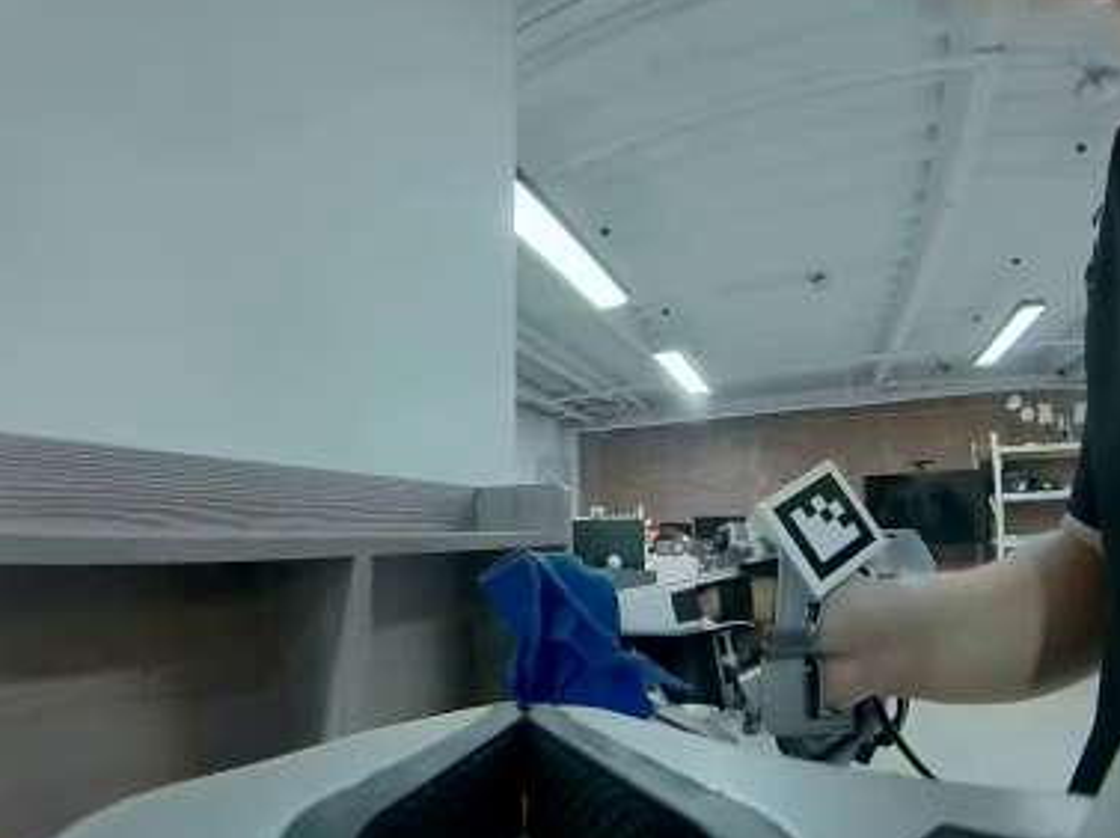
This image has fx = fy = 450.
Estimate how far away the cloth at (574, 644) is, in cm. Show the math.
Real span ~ 8.5 cm
Opposite edges: (508, 692), (619, 612)
Span in pixels = sqrt((619 - 508)**2 + (692 - 612)**2) = 137 px
Distance = focal length * real span / span in pixels = 450 * 8.5 / 137 = 27.9 cm
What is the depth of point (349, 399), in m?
0.398
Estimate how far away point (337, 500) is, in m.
0.371
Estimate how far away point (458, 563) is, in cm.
51.3
